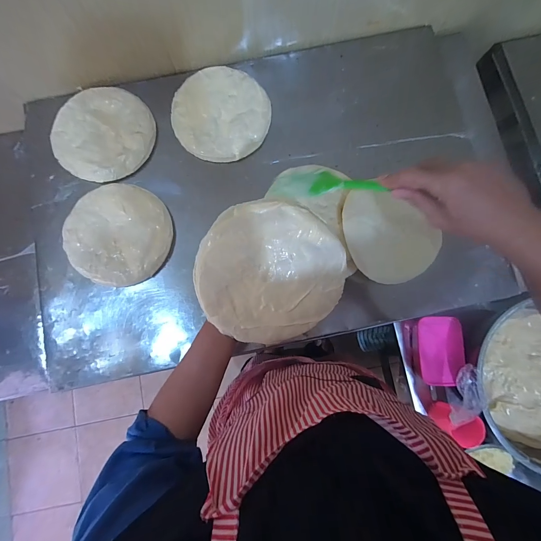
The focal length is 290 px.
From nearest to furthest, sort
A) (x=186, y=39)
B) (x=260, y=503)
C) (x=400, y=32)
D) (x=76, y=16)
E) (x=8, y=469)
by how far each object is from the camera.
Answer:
(x=260, y=503)
(x=76, y=16)
(x=186, y=39)
(x=400, y=32)
(x=8, y=469)

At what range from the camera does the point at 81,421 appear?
1301 mm

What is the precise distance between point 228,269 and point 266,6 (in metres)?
0.512

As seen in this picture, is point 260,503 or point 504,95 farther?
point 504,95

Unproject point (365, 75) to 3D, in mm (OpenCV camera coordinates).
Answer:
(207, -423, 631)

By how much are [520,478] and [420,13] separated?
105.4 cm

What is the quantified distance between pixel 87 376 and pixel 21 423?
111.7 cm

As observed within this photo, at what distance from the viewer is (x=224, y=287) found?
0.372 m

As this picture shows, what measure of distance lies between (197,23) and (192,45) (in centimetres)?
4.7

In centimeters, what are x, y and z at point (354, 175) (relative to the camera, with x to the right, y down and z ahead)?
(17.3, -19.6, 60.0)

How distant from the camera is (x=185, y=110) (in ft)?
1.983

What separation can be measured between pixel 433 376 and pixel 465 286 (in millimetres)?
264

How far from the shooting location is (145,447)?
333 mm

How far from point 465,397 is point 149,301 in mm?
657

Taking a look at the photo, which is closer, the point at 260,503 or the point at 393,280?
the point at 260,503

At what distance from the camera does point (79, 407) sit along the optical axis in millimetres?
1293

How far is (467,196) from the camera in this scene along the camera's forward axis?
0.271 metres

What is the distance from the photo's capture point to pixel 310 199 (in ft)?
1.769

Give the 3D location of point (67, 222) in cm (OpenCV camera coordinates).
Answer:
(-39.3, -9.3, 56.3)

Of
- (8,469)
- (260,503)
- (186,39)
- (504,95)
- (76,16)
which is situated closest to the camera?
(260,503)

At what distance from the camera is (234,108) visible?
0.592m

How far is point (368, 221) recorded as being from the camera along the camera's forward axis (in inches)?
20.75

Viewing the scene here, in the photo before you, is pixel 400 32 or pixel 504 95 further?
pixel 504 95
